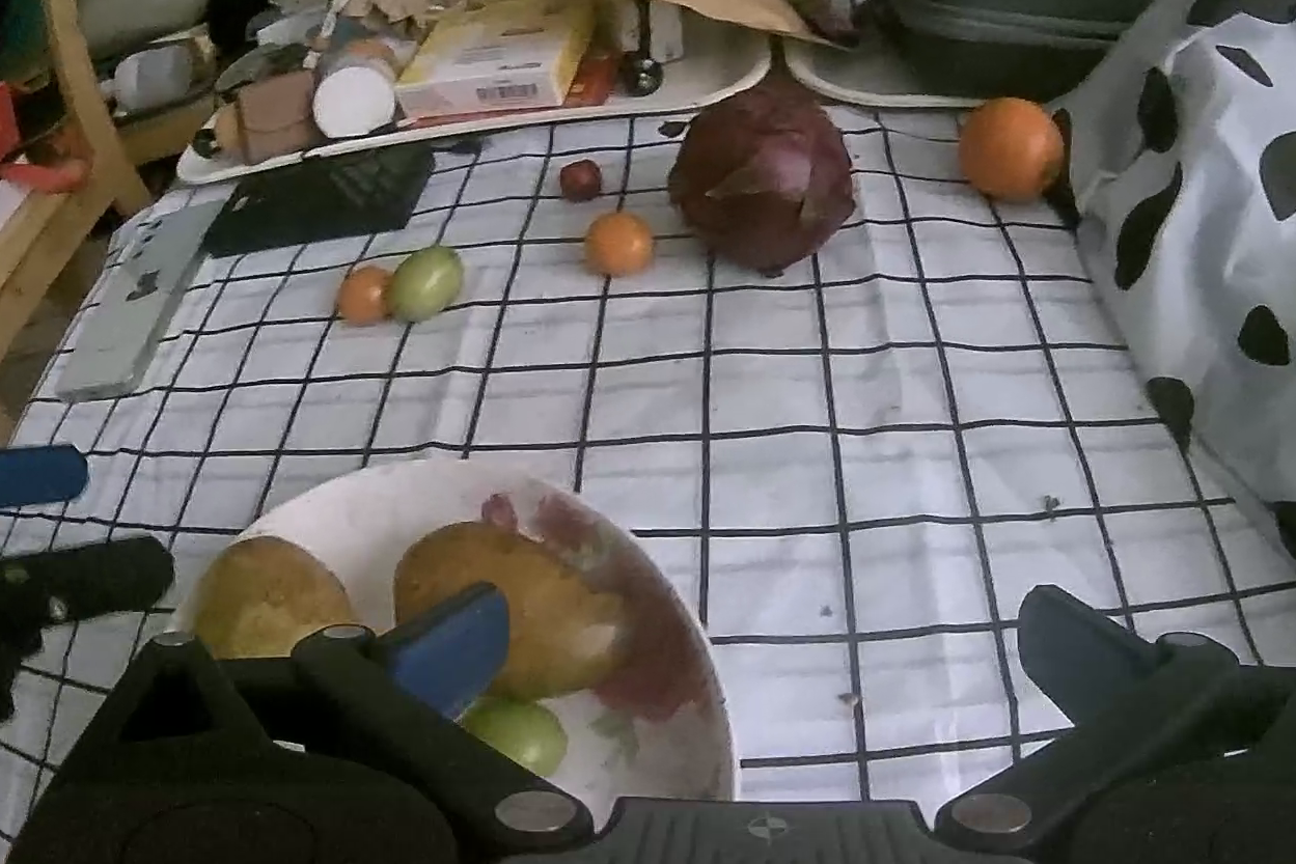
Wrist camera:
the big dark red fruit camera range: 0.29 m
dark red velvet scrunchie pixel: Not visible
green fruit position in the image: (x=426, y=283)
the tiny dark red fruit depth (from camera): 0.37 m
